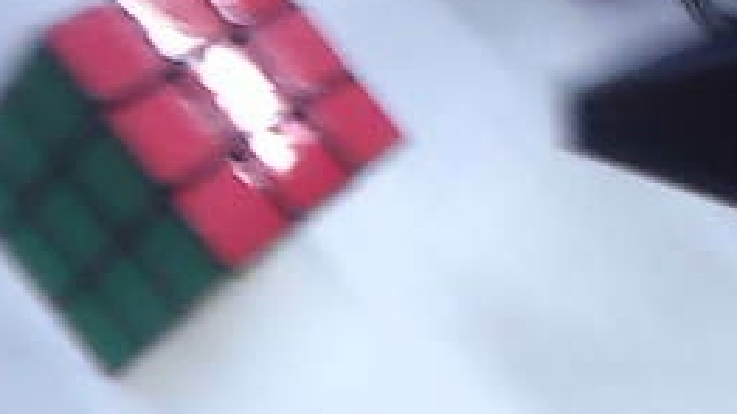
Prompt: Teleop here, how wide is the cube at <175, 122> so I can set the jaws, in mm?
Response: 77

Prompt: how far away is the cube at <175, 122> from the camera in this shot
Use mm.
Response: 236

